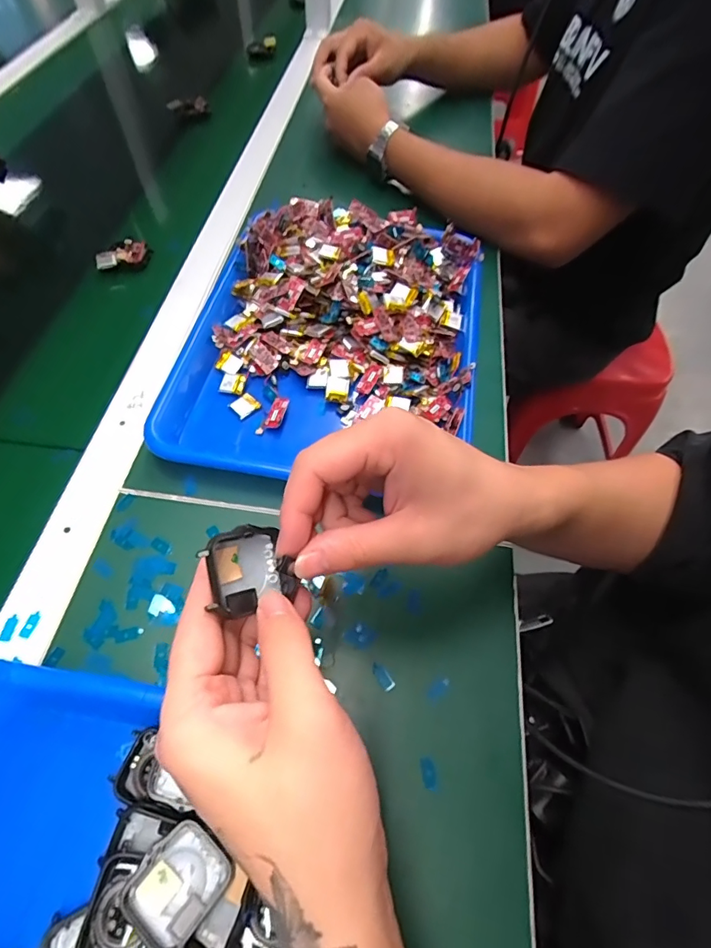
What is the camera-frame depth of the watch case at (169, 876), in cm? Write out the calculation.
Opposite edges: (211, 838), (139, 936)
Actual size across the view ≈ 5.9 cm
Size in the image = √((211 − 139)² + (936 − 838)²) = 122 px
Focal length ≈ 470 px
Depth = focal length × actual size / size in the image = 470 × 5.9 / 122 = 22.7 cm
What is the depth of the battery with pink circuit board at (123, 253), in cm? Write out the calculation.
Opposite edges: (95, 257), (152, 252)
Actual size across the view ≈ 6.1 cm
Size in the image = √((152 − 95)² + (257 − 252)²) = 57 px
Depth = focal length × actual size / size in the image = 470 × 6.1 / 57 = 50.3 cm
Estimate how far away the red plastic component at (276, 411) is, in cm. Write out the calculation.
Opposite edges: (282, 397), (270, 430)
Actual size across the view ≈ 2.9 cm
Size in the image = √((282 − 270)² + (430 − 397)²) = 35 px
Depth = focal length × actual size / size in the image = 470 × 2.9 / 35 = 38.9 cm
